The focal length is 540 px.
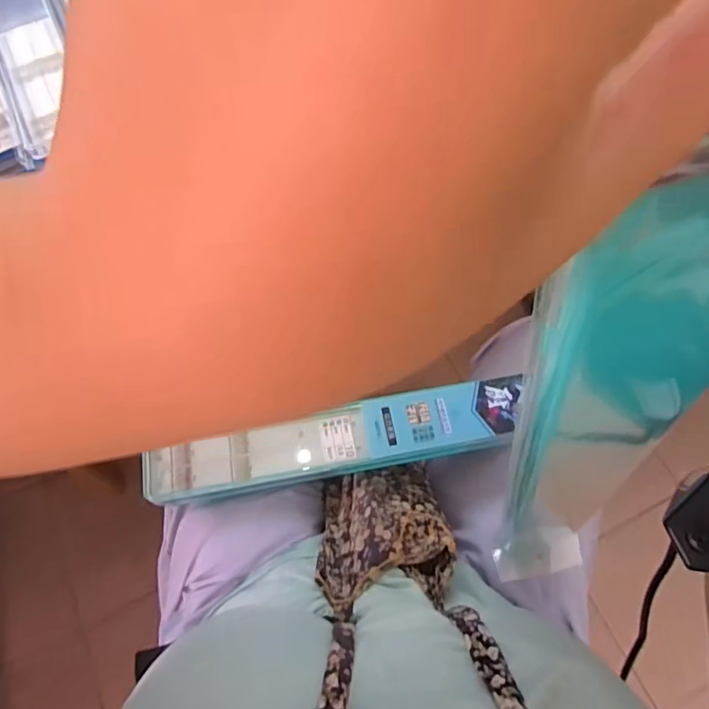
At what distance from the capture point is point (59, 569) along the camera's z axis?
3.585 feet

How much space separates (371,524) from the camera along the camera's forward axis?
0.458m

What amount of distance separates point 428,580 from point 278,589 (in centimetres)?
12.1

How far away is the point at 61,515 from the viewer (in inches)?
43.71

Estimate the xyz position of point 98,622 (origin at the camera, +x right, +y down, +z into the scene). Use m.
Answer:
(-0.504, 0.531, 1.070)

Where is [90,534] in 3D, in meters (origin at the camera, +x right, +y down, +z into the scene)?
(-0.541, 0.375, 1.110)

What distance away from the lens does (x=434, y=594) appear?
17.13 inches

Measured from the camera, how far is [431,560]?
1.506 feet

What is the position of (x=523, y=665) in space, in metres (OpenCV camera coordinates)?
(0.085, 0.158, 0.276)

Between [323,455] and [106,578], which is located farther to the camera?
[106,578]

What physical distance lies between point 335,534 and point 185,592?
149 millimetres

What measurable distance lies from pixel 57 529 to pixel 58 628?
0.185 m

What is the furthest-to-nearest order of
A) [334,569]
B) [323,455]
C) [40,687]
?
[40,687] → [323,455] → [334,569]

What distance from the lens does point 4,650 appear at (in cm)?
104.7

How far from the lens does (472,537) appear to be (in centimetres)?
49.1

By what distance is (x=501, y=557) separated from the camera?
481mm

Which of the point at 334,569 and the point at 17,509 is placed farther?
the point at 17,509

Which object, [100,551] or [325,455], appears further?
[100,551]

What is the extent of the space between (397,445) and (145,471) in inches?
8.82

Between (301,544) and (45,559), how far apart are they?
882 mm

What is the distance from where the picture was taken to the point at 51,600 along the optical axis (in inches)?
42.37

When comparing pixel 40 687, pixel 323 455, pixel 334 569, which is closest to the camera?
pixel 334 569

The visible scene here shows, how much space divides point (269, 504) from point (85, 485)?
2.644 feet
